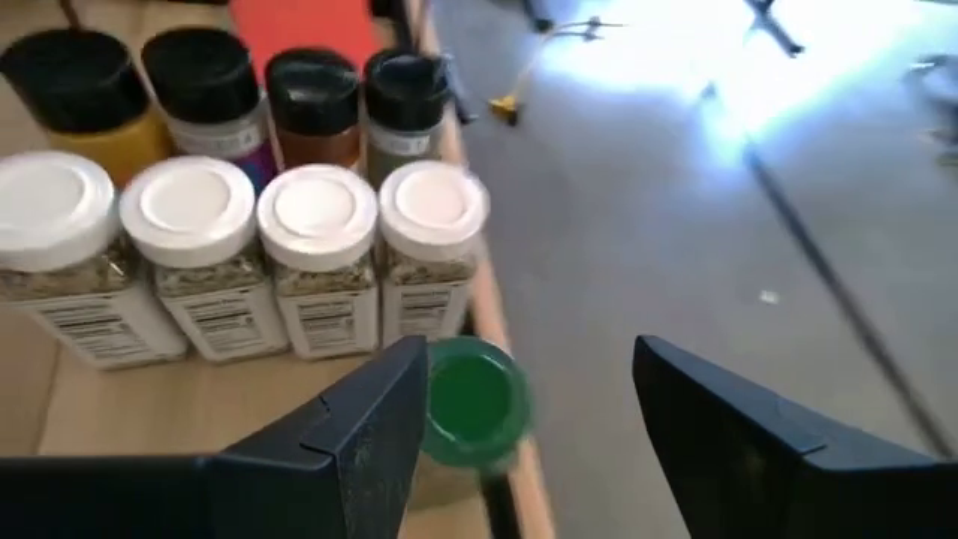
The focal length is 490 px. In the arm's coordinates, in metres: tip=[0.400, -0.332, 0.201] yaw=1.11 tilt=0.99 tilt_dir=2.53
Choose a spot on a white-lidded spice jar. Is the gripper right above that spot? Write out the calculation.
White-lidded spice jar: pixel (75, 283)
Going straight down, the gripper lands at: (480, 431)
Error right in the picture ≈ -0.147 m
Error up in the picture ≈ 0.050 m
Picture right, in the arm's axes = (cos(yaw), sin(yaw)) = (cos(1.11), sin(1.11)) = (0.445, 0.896)
Picture up, in the arm's axes = (-sin(yaw), cos(yaw)) = (-0.896, 0.445)
Move = error right × picture right + error up × picture up = -0.147 × (0.445, 0.896) + 0.050 × (-0.896, 0.445) = (-0.110, -0.109) m
Target = tip + move = (0.400, -0.332) + (-0.110, -0.109) = (0.290, -0.441) m
Distance to move = √((-0.110)² + (-0.109)²) = 0.155 m
Lined up (within 0.02 m)? 0.155 ≥ 0.02, so no
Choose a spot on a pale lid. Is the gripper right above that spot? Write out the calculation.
Pale lid: pixel (187, 201)
Going straight down, the gripper lands at: (480, 431)
Error right in the picture ≈ -0.112 m
Error up in the picture ≈ 0.074 m
Picture right, in the arm's axes = (cos(yaw), sin(yaw)) = (cos(1.11), sin(1.11)) = (0.445, 0.896)
Picture up, in the arm's axes = (-sin(yaw), cos(yaw)) = (-0.896, 0.445)
Move = error right × picture right + error up × picture up = -0.112 × (0.445, 0.896) + 0.074 × (-0.896, 0.445) = (-0.116, -0.067) m
Target = tip + move = (0.400, -0.332) + (-0.116, -0.067) = (0.284, -0.399) m
Distance to move = √((-0.116)² + (-0.067)²) = 0.134 m
Lined up (within 0.02 m)? 0.134 ≥ 0.02, so no
